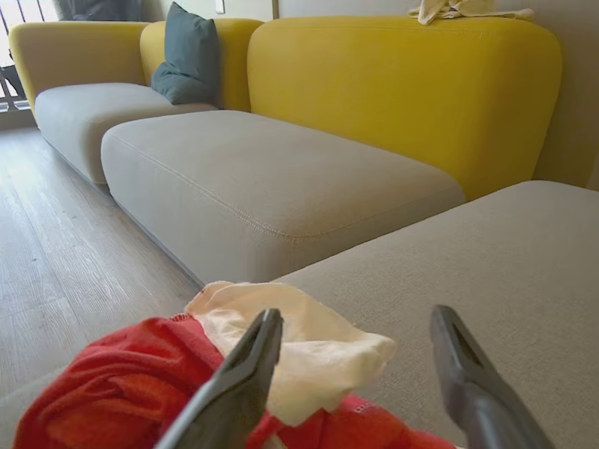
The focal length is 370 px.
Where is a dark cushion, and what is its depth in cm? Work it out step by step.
Location: (185, 80)
Endpoints: (181, 103), (202, 18)
Apparent span = √((202 - 181)² + (103 - 18)²) = 88 px
Real span ≈ 32.6 cm
Distance = focal length · real span / apparent span = 370 · 32.6 / 88 = 137.1 cm
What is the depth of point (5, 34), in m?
2.420
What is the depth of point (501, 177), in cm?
90.8
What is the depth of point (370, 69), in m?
1.019
